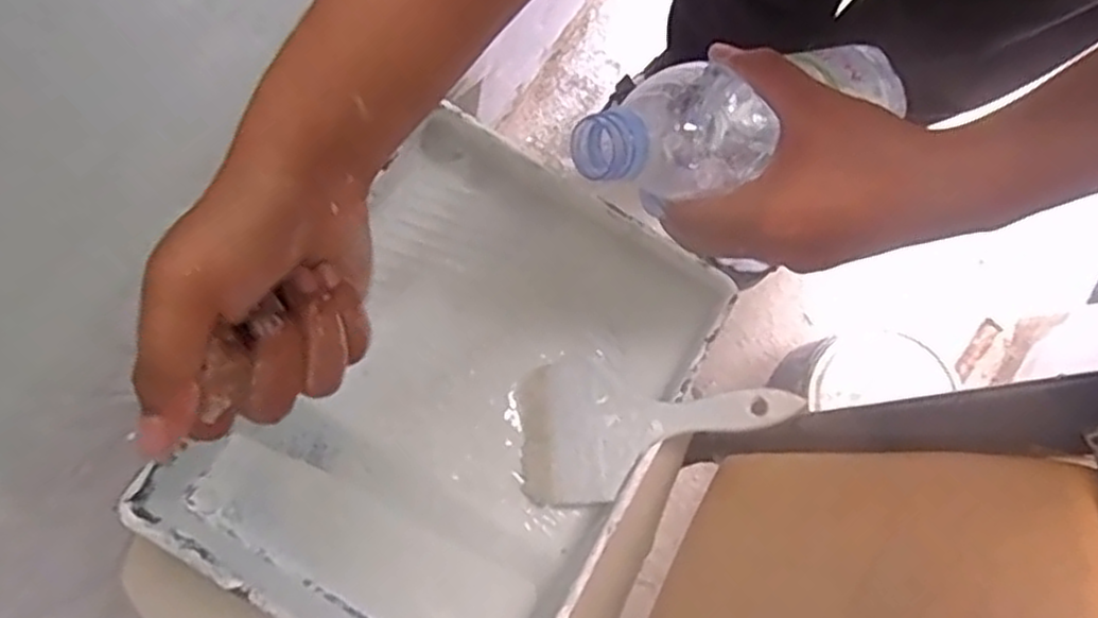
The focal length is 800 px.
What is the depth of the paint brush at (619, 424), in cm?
55.3
